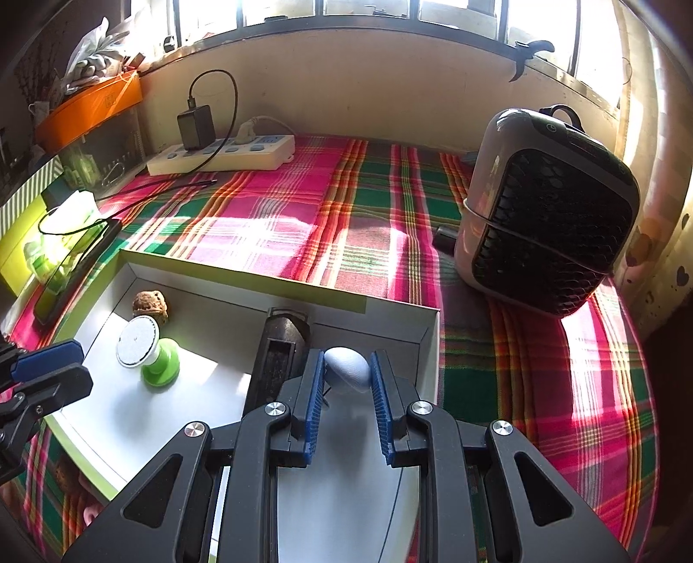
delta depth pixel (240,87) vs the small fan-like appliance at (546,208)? My estimate is 221 millimetres.
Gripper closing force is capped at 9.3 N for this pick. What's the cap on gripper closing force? 9.3 N
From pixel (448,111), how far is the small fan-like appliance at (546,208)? I get 317 millimetres.
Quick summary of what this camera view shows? A black gripper with blue finger pads holds a white rounded object over a shallow box on a plaid-covered table, with a power strip and a grey appliance with a dark grille behind.
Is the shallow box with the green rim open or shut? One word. Open
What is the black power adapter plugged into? The white power strip
